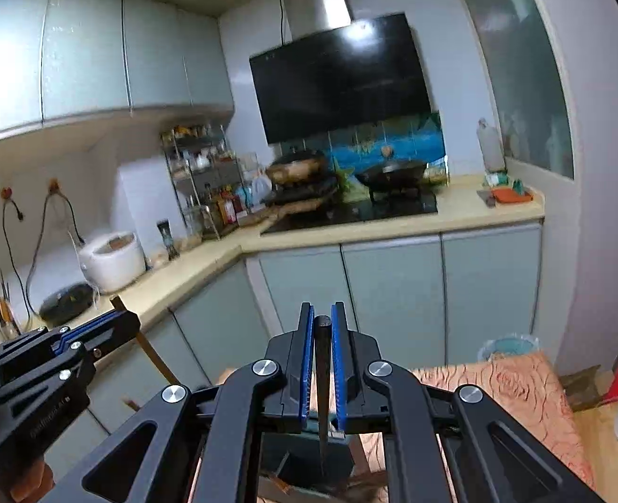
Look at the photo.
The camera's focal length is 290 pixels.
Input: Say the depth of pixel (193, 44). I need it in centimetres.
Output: The depth of pixel (193, 44) is 120 cm.
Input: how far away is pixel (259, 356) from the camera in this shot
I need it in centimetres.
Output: Relative to the camera, pixel (259, 356) sits at a depth of 128 cm.
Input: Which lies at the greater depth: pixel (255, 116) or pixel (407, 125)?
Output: Out of pixel (255, 116) and pixel (407, 125), the one further from the camera is pixel (255, 116).
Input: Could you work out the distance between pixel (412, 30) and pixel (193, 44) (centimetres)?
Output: A string stretched from pixel (412, 30) to pixel (193, 44) would measure 116 cm.
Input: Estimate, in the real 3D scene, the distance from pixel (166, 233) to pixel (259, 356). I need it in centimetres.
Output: In the real scene, pixel (166, 233) and pixel (259, 356) are separated by 71 cm, point to point.
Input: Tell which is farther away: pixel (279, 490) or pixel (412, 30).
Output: Comparing pixel (412, 30) and pixel (279, 490), the more distant object is pixel (412, 30).
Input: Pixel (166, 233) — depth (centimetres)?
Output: Measured from the camera, pixel (166, 233) is 120 cm away.
